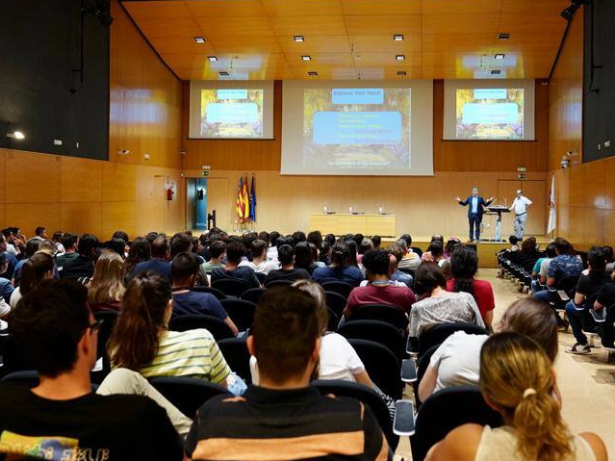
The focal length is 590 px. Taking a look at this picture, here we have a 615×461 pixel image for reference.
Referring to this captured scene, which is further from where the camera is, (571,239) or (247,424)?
(571,239)

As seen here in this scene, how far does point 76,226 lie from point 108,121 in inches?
113

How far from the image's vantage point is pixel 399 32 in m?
15.0

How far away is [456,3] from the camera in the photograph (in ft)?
44.1

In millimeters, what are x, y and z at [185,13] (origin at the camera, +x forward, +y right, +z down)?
(15212, -3097, -5545)

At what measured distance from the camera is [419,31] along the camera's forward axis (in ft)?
48.9

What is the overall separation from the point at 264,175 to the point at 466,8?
854cm

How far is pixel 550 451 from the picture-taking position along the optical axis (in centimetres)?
137

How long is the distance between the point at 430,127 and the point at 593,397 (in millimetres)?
14237

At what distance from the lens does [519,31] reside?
1444 centimetres

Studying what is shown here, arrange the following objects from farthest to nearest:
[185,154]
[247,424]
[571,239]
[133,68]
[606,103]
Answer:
[185,154] > [133,68] > [571,239] > [606,103] > [247,424]

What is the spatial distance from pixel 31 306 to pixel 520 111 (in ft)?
58.7

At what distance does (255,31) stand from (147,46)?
10.8ft

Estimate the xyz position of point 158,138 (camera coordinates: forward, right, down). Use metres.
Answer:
(17.75, -4.34, -2.73)

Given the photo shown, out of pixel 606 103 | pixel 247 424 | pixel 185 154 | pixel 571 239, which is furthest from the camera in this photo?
pixel 185 154

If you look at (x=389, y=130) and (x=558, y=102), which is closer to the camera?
(x=558, y=102)

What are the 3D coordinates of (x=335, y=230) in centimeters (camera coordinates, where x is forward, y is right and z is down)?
(1724, 84, -1)

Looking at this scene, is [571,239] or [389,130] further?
[389,130]

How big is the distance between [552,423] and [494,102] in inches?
704

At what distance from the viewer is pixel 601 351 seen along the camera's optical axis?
20.7ft

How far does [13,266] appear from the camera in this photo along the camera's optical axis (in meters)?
7.26

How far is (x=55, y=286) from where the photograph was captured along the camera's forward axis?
1.82 metres

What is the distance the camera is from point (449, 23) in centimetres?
1438
